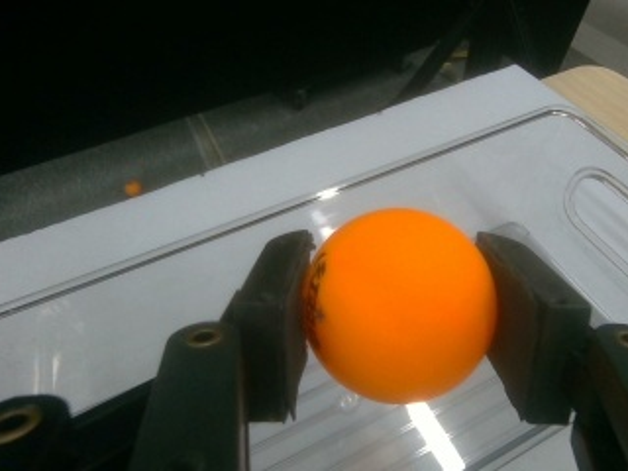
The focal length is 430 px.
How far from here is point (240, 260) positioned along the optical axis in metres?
0.224

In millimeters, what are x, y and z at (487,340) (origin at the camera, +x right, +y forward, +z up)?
(34, 80, -20)

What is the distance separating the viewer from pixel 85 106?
1.038m

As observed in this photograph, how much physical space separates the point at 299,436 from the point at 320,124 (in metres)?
1.237

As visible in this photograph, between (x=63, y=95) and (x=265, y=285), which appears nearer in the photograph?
(x=265, y=285)

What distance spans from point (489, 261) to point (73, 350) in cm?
19.0

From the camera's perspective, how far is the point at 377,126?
0.937 ft

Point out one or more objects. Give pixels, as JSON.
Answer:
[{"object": "clear plastic tray", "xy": [568, 148]}]

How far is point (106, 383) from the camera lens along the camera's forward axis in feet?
0.619

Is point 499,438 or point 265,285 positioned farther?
point 499,438

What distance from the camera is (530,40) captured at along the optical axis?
3.892ft

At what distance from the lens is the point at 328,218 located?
23.7 cm

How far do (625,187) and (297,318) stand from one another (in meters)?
0.151

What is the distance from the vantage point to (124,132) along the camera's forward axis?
3.700ft

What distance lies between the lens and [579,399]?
0.212ft

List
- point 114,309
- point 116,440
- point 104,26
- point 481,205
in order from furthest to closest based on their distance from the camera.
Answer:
point 104,26, point 481,205, point 114,309, point 116,440

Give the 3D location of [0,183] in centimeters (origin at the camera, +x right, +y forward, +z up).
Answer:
(-86.8, 126.7, 14.5)

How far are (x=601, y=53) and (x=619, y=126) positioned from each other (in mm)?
1643
